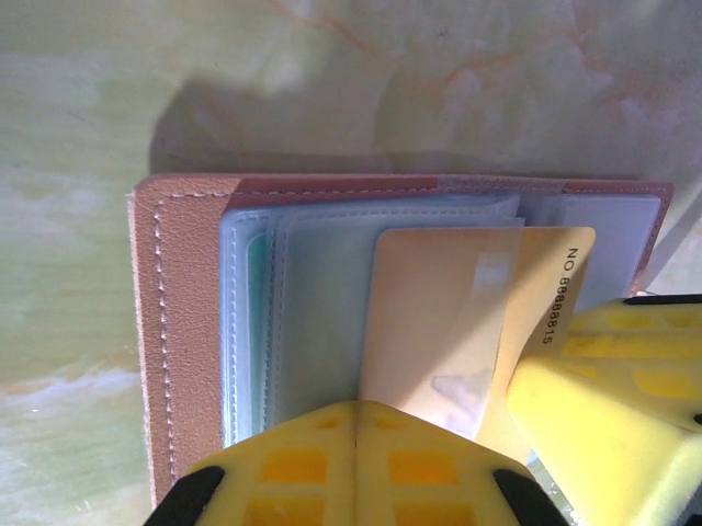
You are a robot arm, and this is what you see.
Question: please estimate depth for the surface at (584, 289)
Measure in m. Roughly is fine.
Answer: 0.13m

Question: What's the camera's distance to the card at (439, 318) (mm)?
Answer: 92mm

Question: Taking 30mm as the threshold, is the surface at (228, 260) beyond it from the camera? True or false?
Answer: True

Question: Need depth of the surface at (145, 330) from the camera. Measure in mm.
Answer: 71mm

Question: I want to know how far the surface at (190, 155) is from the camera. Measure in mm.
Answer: 68mm

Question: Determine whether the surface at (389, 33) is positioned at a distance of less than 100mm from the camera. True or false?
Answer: True

